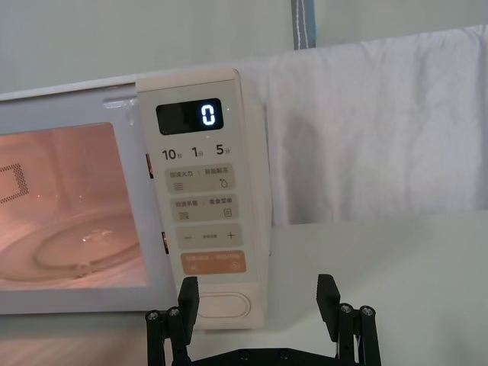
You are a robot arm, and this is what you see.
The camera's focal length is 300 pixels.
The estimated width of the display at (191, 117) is 0.9 in.
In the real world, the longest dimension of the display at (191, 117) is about 2.0 in.
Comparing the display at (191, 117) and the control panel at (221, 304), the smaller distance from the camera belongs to the display.
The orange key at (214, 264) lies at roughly 10.7 in from the camera.
